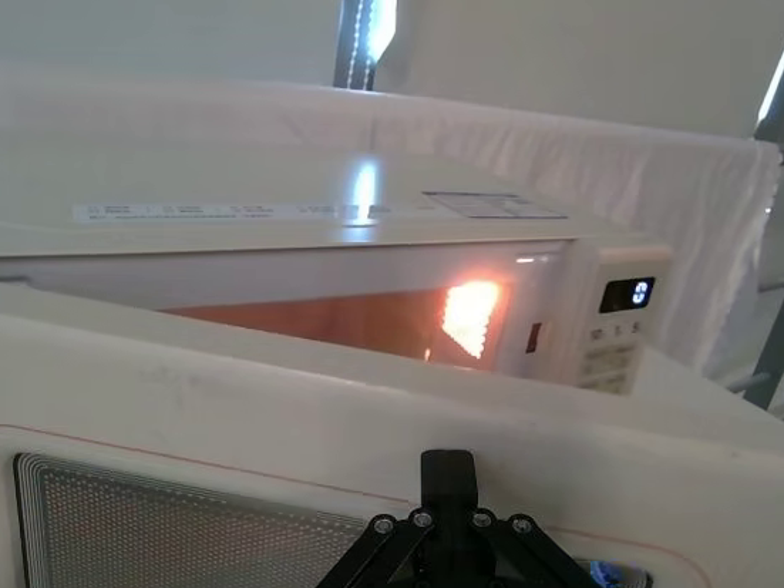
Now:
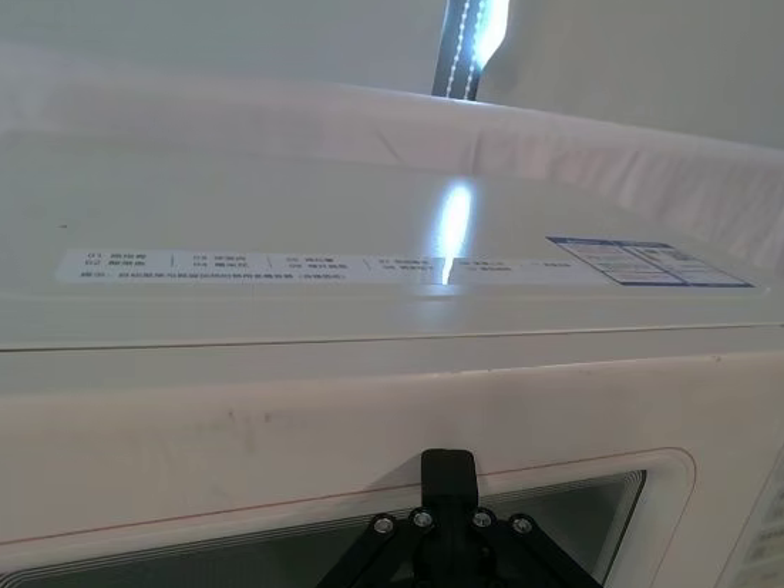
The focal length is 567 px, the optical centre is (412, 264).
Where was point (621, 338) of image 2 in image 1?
[461, 245]
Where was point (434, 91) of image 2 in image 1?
[336, 83]
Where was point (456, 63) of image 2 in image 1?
[354, 58]
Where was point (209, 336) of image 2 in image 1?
[194, 248]
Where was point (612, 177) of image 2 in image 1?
[488, 151]
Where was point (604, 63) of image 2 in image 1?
[482, 54]
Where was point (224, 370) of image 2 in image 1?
[208, 263]
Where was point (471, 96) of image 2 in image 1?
[369, 85]
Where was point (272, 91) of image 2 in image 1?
[196, 89]
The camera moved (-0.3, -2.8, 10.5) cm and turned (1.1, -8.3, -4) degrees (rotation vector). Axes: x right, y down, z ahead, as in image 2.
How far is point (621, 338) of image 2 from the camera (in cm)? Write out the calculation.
Same point in image 1: (461, 245)
Lens distortion: small
Corrected for the turn = (461, 245) rotated by (-1.1, 8.3, 4) degrees = (546, 262)
Disparity in y = 262 − 338 = -76 px
Pixels from centre = 262 − 264 = -2 px
Depth = (focal length × move down − pixels from centre × move ahead) ÷ disparity = (567 × (-2.8) − (-2) × 10.5) ÷ (-76) = (-1587.6 − (-21)) ÷ (-76) = -1566.6 ÷ (-76) = 20.6 cm
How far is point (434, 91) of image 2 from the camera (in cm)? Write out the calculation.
Same point in image 1: (336, 83)
Lens distortion: small
Corrected for the turn = (336, 83) rotated by (-1.1, 8.3, 4) degrees = (431, 94)
Disparity in x = 431 − 434 = -3 px, too small to triangulate
Depth by eye ≈ 73.0 cm
